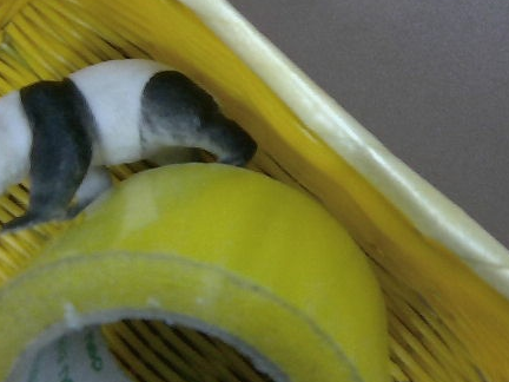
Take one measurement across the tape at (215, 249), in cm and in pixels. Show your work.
True span ~ 9.0 cm
Edge pixels: (8, 282), (375, 280)
Span in the image = sqrt((375 - 8)**2 + (282 - 280)**2) = 367 px
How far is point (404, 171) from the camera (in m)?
0.13
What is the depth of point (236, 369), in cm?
19.2
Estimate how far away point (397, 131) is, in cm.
20.0
